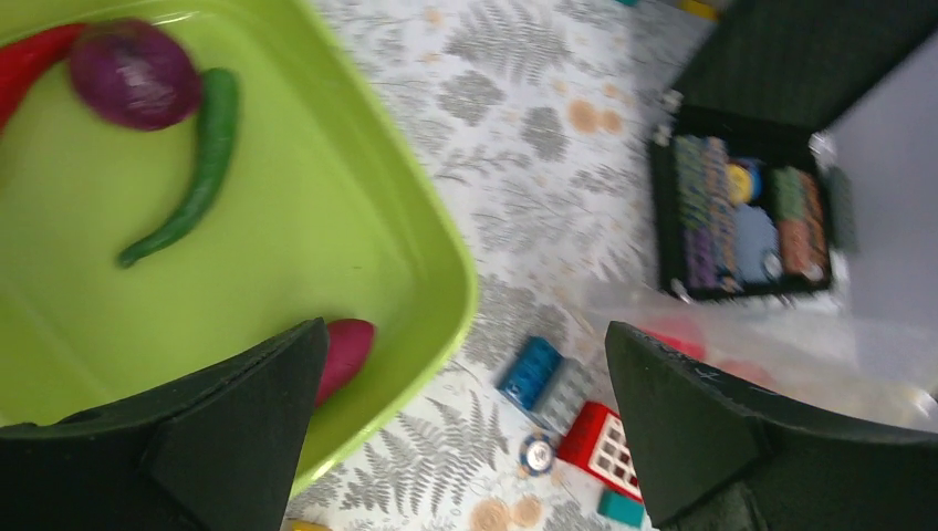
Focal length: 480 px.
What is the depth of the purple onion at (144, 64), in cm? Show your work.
True size ≈ 6.8 cm
Endpoints: (100, 115), (169, 37)
Size in the image = √((169 - 100)² + (115 - 37)²) = 104 px
Distance from the camera = focal length × true size / size in the image = 480 × 6.8 / 104 = 31.4 cm
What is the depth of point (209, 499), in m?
0.083
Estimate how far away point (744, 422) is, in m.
0.073
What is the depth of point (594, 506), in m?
0.480
